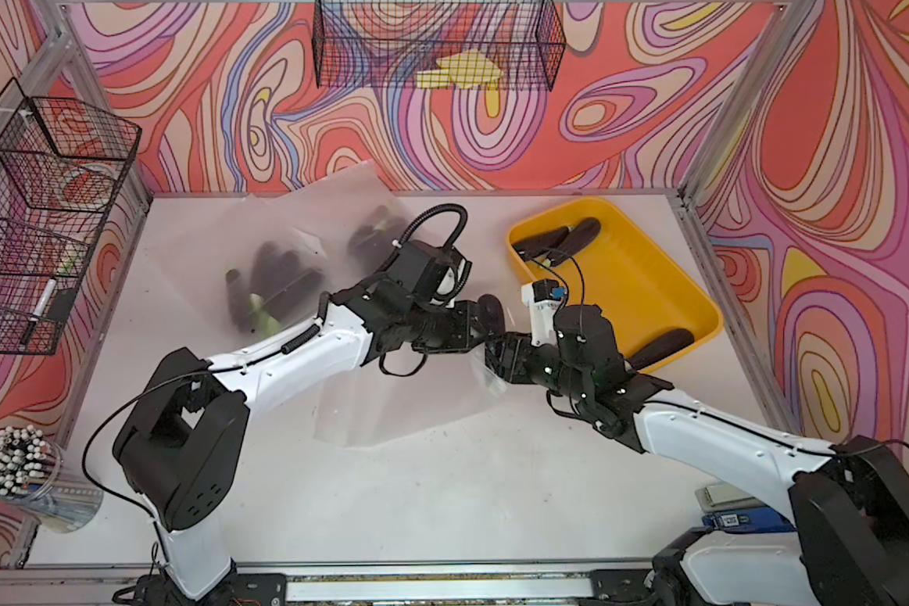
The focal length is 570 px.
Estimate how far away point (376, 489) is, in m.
0.850
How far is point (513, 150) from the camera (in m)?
1.190
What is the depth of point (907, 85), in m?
0.736
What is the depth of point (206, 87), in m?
1.070
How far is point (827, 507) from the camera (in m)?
0.429
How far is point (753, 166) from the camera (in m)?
1.052
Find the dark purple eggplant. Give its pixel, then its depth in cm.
(237, 305), 101.9 cm
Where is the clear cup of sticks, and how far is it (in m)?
(23, 466), 0.693 m
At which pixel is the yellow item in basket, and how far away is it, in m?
(463, 69), 0.927 m
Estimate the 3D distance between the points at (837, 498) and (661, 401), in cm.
18.8
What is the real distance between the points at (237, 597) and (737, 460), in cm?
62.0
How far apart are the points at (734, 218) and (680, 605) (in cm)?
73.9
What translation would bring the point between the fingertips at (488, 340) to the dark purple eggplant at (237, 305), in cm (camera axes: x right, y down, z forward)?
-41.4, -3.4, 18.1
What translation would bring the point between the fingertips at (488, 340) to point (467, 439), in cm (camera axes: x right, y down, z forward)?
-2.3, 16.3, 5.6
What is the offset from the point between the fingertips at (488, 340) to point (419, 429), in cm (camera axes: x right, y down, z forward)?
-9.8, 15.0, 6.2
